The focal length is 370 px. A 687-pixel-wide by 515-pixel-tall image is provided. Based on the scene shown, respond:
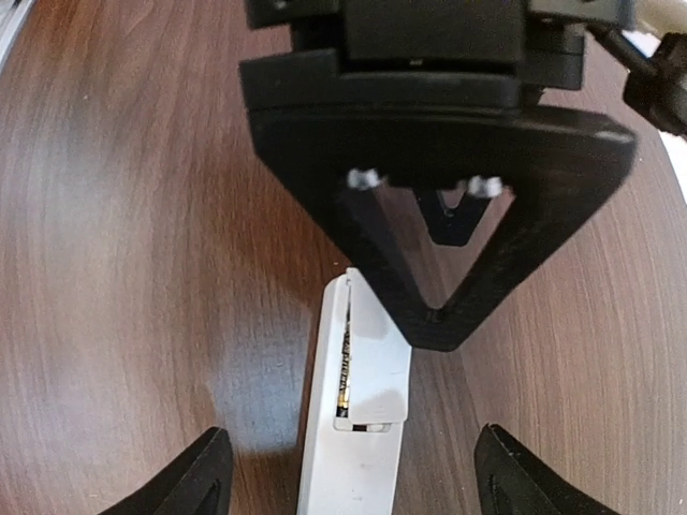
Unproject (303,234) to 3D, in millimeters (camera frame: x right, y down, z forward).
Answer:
(-20, -9, 163)

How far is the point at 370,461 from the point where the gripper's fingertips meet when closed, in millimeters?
41

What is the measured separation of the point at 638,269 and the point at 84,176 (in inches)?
15.70

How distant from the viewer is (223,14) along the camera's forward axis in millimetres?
184

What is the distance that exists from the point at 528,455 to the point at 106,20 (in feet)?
0.943

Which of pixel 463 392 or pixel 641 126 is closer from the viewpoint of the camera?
pixel 463 392

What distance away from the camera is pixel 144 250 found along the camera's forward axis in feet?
0.453

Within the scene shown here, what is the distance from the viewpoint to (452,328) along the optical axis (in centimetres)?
9.5

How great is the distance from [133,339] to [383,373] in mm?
102

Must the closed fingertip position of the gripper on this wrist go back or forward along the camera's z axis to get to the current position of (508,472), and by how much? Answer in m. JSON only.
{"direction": "back", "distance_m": 0.021}

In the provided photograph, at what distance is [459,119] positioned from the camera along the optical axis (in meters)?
0.048

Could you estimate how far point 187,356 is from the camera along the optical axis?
5.25 inches

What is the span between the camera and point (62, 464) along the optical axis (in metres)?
0.101

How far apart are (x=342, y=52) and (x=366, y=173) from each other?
0.021 meters

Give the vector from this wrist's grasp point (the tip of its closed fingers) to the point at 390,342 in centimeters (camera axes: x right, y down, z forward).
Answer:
(1.4, -2.1, 4.6)

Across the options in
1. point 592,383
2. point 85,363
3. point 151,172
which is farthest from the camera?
point 592,383

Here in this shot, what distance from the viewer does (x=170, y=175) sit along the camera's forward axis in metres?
0.150

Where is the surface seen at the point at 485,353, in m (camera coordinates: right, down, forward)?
(0.072, 0.051, 0.177)

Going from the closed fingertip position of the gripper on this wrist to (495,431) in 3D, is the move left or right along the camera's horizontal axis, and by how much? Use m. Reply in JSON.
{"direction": "right", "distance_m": 0.037}

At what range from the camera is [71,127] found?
13.8cm

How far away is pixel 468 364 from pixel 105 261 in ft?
0.580

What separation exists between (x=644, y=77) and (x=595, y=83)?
35.6cm

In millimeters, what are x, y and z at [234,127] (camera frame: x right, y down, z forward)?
(-56, -63, 166)

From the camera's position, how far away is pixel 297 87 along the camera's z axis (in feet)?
0.173

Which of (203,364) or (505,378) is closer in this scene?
(203,364)

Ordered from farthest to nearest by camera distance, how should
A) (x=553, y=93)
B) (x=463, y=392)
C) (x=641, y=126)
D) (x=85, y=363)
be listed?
(x=641, y=126) > (x=553, y=93) > (x=463, y=392) > (x=85, y=363)

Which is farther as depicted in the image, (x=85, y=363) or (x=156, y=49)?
(x=156, y=49)
